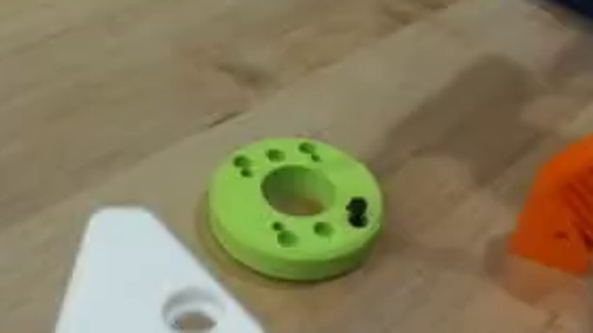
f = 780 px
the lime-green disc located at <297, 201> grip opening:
0.086 meters
